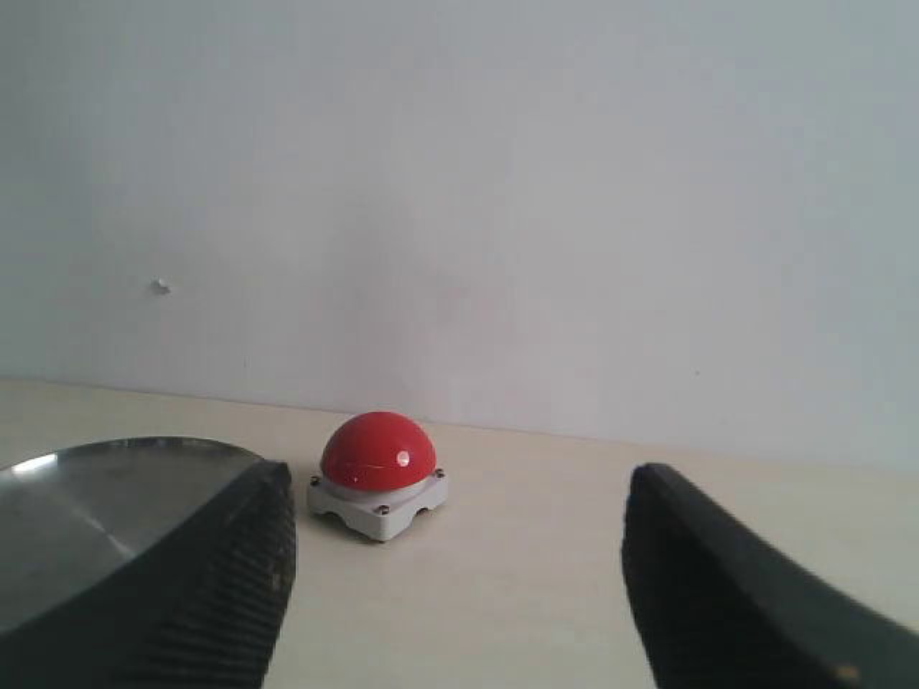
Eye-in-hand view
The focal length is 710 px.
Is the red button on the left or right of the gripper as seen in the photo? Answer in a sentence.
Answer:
Horizontally, the red button is offset from the gripper to the left.
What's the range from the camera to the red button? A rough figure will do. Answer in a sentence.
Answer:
Along the camera's viewing axis, the red button is 53cm out.
